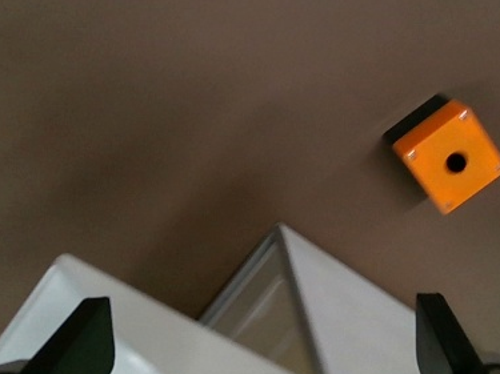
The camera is 48.0 centimeters above the table.
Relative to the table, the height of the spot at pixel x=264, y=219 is 0.0 centimeters.
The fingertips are 33.9 centimeters off the table.
